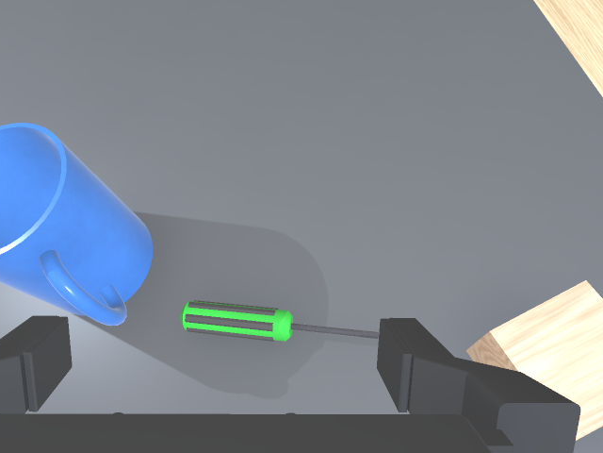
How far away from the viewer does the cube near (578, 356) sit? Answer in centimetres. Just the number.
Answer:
21.6
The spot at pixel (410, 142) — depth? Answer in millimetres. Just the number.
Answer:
339
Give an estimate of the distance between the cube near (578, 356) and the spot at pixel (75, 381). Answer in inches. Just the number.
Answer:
11.6
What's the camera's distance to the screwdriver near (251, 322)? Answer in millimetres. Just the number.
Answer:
274
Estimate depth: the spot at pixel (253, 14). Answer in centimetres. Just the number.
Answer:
42.0
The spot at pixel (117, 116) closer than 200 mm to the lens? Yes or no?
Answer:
No
